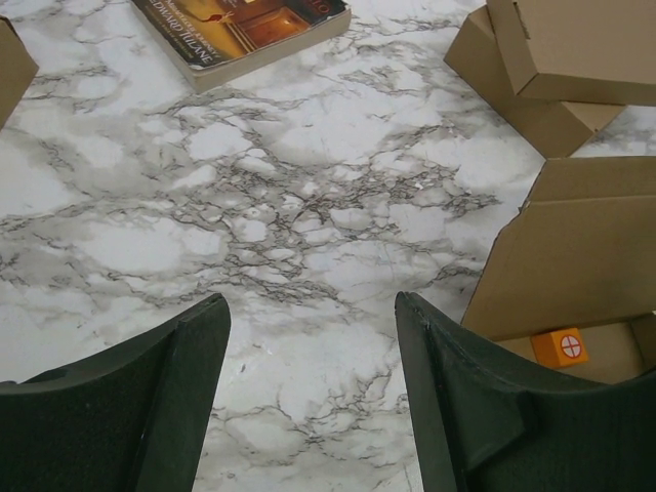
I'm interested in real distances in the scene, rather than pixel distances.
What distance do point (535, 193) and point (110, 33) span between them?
42.6cm

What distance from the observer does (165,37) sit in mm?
388

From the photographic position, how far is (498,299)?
286 millimetres

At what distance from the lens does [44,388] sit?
6.2 centimetres

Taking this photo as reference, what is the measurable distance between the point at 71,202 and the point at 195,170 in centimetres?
10.5

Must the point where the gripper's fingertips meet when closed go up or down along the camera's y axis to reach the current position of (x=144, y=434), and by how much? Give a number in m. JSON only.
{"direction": "down", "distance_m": 0.018}

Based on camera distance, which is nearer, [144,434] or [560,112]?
[144,434]

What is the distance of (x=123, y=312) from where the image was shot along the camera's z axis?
1.020 ft

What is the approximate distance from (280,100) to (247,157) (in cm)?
7.7

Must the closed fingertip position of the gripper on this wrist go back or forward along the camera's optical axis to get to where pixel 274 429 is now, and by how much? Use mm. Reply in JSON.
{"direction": "forward", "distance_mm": 153}

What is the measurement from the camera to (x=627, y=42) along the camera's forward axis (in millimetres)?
404

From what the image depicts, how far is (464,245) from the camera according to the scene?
15.42 inches

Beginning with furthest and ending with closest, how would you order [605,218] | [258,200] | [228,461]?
[258,200]
[228,461]
[605,218]

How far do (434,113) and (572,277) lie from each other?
0.239m

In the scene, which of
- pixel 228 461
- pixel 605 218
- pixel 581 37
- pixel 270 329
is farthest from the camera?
pixel 581 37

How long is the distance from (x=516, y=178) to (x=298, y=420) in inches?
13.09

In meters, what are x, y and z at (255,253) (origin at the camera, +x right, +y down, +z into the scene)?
(-0.066, 0.002, 0.349)

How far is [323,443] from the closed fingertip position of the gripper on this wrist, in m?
0.201

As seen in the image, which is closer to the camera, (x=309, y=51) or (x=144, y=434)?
(x=144, y=434)

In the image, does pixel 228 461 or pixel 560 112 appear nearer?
pixel 228 461

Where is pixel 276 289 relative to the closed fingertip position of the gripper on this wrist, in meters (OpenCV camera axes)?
(-0.040, 0.014, 0.192)

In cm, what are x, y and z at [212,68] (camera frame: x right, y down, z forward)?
(-11.4, -17.5, 38.2)

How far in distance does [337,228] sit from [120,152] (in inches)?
8.16

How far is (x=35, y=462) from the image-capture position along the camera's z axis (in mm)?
55

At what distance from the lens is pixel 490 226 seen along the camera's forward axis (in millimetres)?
406

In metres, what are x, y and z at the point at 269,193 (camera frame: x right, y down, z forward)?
(-0.058, -0.054, 0.372)

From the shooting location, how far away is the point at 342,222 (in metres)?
0.375
